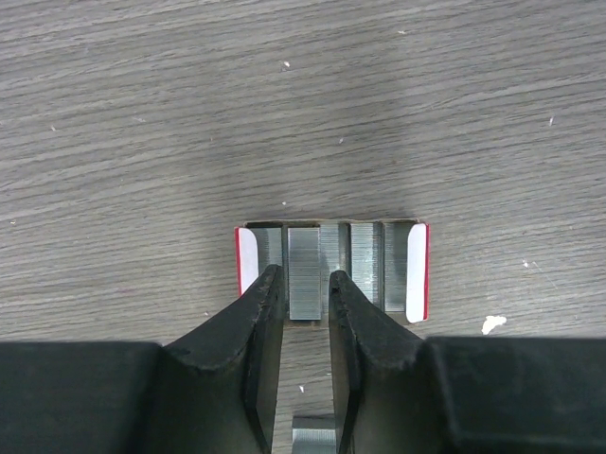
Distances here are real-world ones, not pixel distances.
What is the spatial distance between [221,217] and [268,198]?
0.02 m

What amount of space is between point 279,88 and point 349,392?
121 millimetres

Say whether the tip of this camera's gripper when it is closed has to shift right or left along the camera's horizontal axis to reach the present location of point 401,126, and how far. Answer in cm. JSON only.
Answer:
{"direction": "right", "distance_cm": 3.7}

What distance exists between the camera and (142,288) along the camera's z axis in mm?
169

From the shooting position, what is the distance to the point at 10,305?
173mm

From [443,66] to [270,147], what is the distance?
7.2 centimetres

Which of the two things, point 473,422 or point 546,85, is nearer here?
point 473,422

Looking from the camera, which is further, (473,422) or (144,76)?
(144,76)

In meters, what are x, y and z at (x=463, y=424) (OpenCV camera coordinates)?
(0.012, 0.015, 0.030)

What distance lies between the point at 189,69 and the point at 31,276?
0.11 metres

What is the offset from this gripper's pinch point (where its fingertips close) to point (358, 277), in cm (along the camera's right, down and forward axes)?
(2.2, 0.1, 0.9)

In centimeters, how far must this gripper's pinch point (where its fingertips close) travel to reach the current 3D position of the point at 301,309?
1.7

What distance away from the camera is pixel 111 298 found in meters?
0.17

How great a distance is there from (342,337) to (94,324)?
5.14 inches

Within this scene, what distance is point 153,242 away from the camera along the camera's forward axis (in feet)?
0.55

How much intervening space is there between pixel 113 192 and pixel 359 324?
0.12 meters

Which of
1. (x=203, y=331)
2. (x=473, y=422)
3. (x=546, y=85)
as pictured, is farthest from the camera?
(x=546, y=85)

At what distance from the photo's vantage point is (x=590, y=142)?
152mm

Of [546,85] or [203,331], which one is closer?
[203,331]

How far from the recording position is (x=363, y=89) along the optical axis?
0.15 meters

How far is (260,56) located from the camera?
0.15 metres

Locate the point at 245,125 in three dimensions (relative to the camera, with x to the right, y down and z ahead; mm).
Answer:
(-22, -39, 158)

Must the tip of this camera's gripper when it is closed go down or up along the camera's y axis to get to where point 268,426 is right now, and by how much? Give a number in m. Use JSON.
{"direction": "down", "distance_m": 0.029}

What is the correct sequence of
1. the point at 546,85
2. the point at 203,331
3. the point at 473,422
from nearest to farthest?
the point at 473,422
the point at 203,331
the point at 546,85

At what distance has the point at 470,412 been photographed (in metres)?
0.03

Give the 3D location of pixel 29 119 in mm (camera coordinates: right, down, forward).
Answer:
(-108, -43, 163)

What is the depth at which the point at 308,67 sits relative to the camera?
154 millimetres
